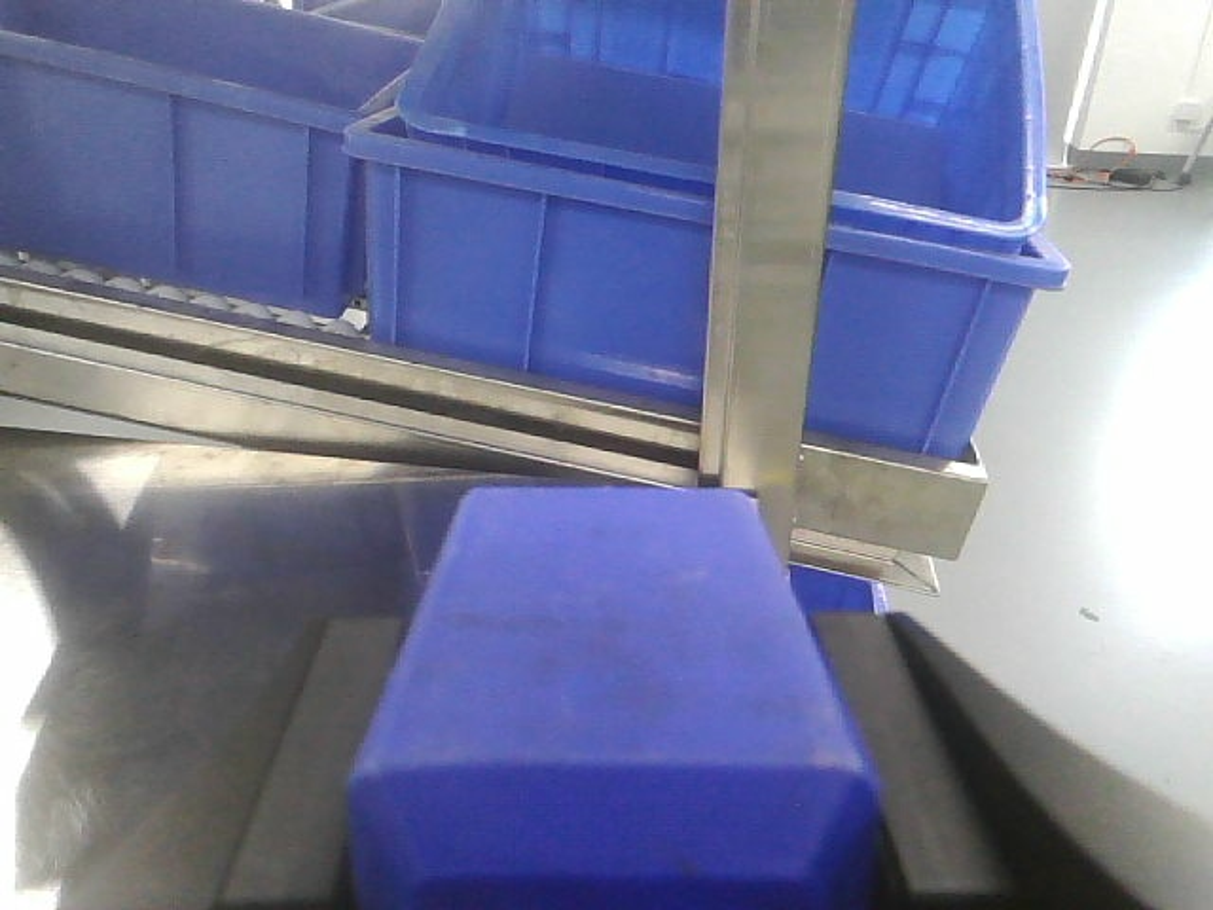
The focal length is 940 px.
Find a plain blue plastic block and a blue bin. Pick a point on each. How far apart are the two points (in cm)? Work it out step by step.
Plain blue plastic block: pixel (613, 728), depth ~ 7.8 cm
Blue bin: pixel (171, 127), depth ~ 68.8 cm
Difference across the image ~ 39.5 cm
Depth difference = 68.8 - 7.8 = 61.0 cm
Straight-line distance = sqrt(difference across the image**2 + depth difference**2) = sqrt(39.5**2 + 61.0**2) = 72.7 cm
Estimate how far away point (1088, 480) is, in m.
2.02
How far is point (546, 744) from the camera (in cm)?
7.6
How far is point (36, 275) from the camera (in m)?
0.70
